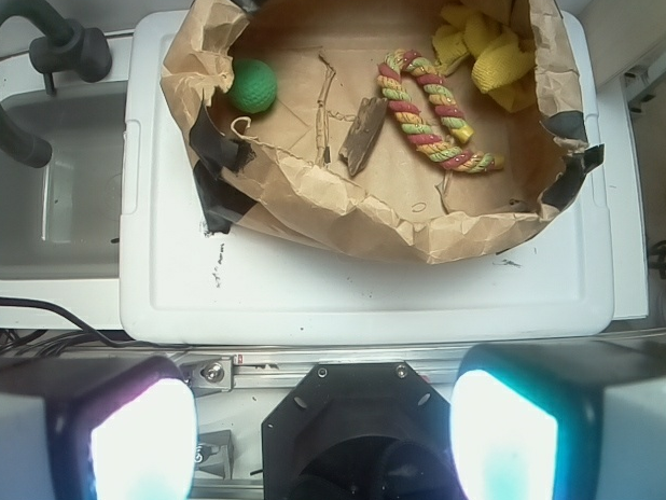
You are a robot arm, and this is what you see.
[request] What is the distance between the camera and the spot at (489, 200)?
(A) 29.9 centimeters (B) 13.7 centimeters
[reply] (A) 29.9 centimeters
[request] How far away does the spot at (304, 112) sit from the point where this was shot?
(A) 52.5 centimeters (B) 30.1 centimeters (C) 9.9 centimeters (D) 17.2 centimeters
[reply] (B) 30.1 centimeters
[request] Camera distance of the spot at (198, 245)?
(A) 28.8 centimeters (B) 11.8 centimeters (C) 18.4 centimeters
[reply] (A) 28.8 centimeters
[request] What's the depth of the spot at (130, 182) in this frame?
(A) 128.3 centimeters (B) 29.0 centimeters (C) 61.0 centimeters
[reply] (B) 29.0 centimeters
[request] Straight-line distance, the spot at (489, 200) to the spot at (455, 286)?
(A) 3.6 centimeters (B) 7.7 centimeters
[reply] (B) 7.7 centimeters
